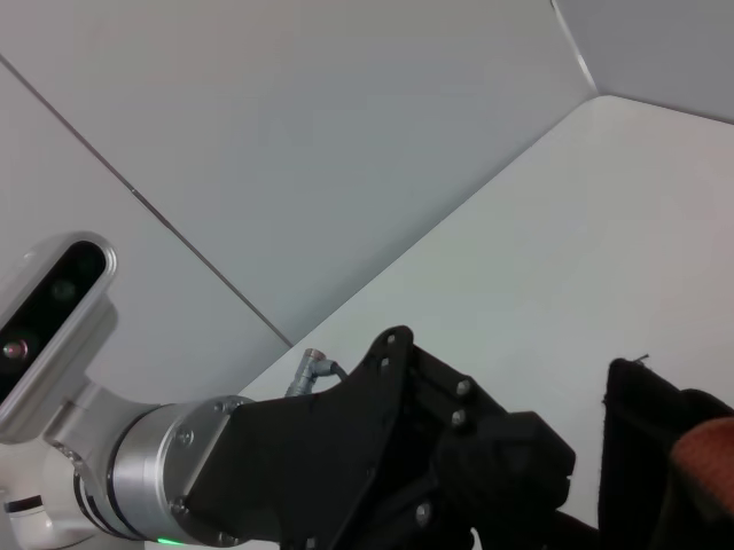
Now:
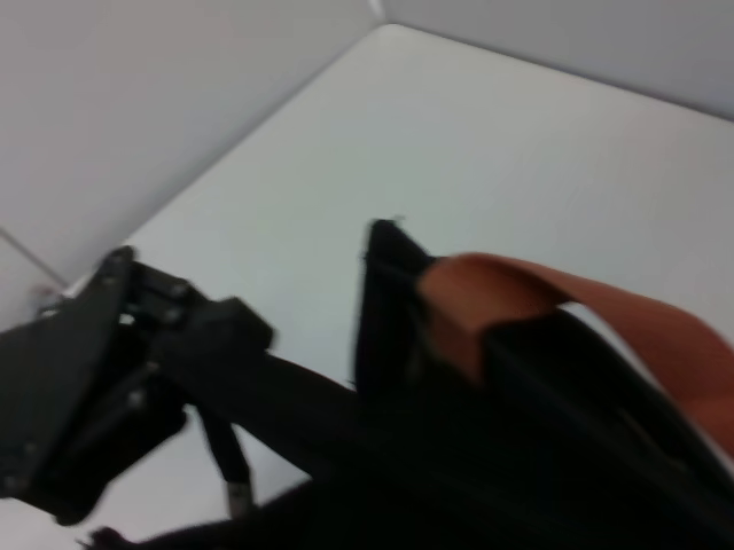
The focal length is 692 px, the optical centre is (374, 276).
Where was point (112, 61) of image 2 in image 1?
[350, 138]
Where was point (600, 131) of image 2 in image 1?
out of view
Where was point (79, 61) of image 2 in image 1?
[322, 139]
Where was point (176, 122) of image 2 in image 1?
[400, 191]
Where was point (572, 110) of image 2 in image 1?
out of view
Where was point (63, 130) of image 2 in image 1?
[304, 200]
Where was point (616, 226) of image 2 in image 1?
out of view
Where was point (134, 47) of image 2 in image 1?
[370, 125]
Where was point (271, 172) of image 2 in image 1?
[490, 240]
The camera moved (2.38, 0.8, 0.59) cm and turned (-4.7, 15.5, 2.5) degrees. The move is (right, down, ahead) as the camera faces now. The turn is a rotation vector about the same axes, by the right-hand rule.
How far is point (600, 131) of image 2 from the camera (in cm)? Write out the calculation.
Match in image 1: out of view, so can't triangulate
Estimated depth ≈ 50.2 cm
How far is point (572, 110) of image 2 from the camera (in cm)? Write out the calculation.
Match in image 1: out of view, so can't triangulate
Estimated depth ≈ 52.8 cm
